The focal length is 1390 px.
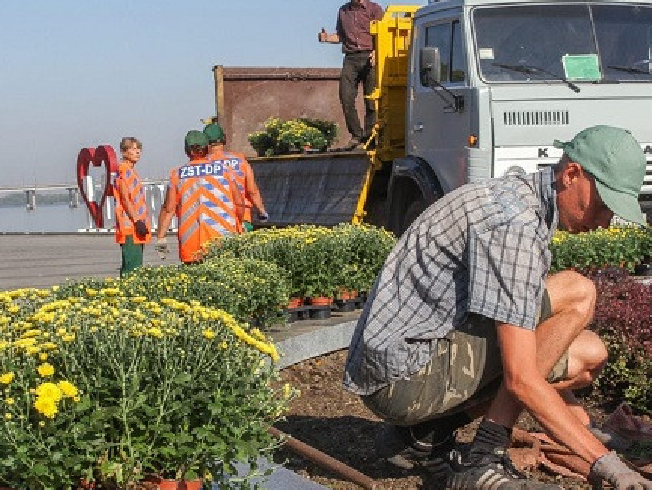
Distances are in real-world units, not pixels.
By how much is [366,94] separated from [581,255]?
17.1 ft

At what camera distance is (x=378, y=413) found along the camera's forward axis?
4.68 metres

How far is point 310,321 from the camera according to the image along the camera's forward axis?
8.34m

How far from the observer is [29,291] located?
469cm

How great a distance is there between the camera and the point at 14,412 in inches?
133

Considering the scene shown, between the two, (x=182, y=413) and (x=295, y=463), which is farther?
(x=295, y=463)

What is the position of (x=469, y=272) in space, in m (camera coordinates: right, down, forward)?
(0.44, 0.08, 4.28)

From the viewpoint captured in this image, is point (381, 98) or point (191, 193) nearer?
point (191, 193)

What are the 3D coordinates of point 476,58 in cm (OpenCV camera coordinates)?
(125, -154, 1151)

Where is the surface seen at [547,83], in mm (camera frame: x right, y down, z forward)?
(1821, -1326, 11454)

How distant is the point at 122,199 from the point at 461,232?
868 cm

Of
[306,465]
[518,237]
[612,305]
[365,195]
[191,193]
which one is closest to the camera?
[518,237]

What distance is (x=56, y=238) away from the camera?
113 feet

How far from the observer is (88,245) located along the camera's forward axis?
2950 cm

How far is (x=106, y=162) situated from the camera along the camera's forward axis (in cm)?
1349

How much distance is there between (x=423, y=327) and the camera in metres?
4.44

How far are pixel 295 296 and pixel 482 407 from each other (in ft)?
12.9

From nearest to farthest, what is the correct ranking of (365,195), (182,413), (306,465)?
(182,413) → (306,465) → (365,195)

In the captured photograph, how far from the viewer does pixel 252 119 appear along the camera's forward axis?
17410mm

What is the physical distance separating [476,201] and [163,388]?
1314mm

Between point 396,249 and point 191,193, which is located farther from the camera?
point 191,193

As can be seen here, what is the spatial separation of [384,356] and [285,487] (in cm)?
59

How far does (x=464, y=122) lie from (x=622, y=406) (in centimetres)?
607
